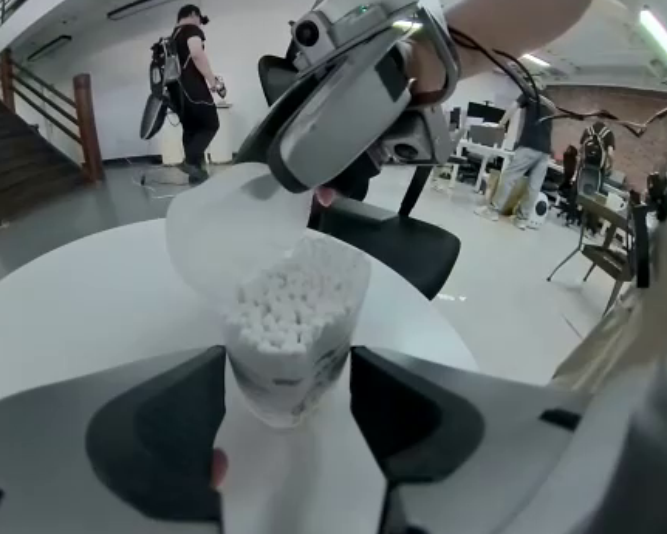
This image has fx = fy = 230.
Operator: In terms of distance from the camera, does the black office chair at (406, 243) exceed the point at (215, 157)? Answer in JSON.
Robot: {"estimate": false}
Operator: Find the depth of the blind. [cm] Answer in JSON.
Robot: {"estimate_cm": null}
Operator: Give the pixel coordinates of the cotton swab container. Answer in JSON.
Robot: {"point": [291, 347]}
